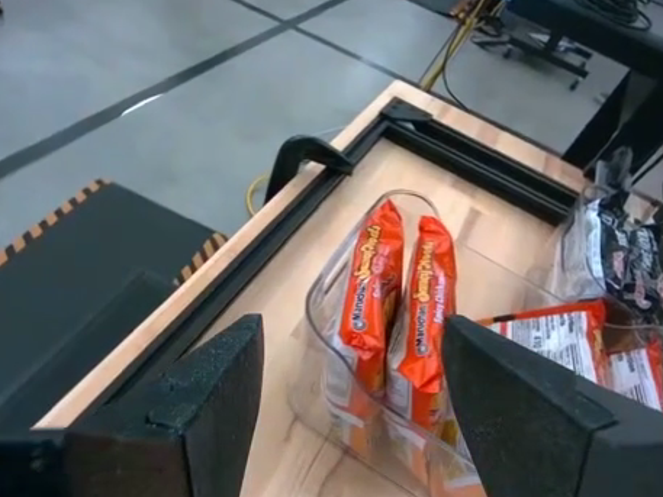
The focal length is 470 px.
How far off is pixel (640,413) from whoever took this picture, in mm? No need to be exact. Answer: 64 mm
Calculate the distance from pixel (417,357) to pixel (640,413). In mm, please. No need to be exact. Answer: 200 mm
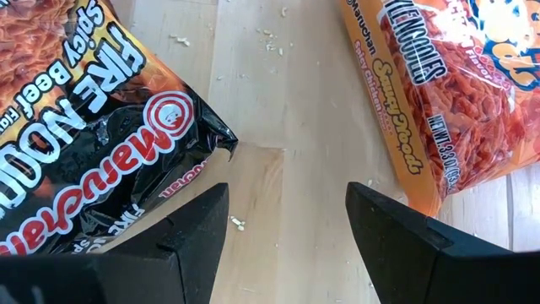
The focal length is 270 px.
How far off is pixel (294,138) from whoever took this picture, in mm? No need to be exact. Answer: 153 mm
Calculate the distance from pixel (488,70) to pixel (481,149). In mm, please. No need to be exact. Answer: 36 mm
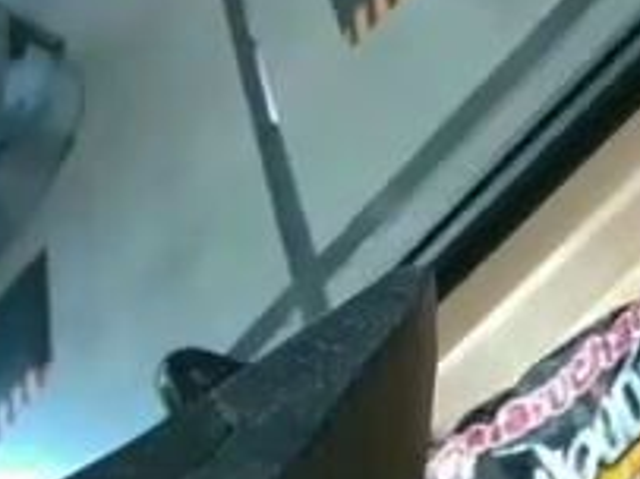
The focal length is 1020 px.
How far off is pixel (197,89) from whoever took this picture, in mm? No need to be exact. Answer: 2687 mm
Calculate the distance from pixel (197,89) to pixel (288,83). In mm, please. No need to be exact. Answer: 406 mm
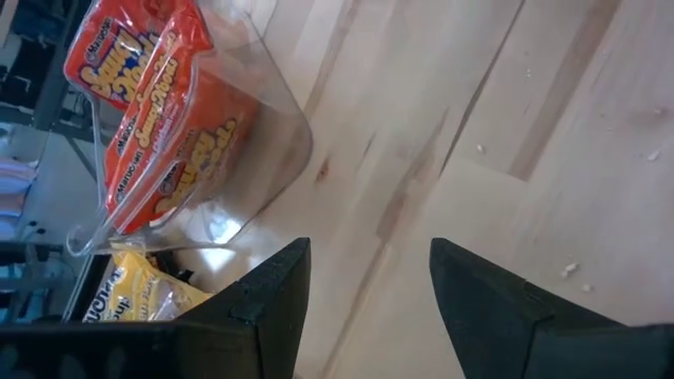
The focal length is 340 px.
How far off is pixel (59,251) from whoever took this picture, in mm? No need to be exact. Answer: 2933 mm
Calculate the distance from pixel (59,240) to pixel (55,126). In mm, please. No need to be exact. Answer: 1237 mm
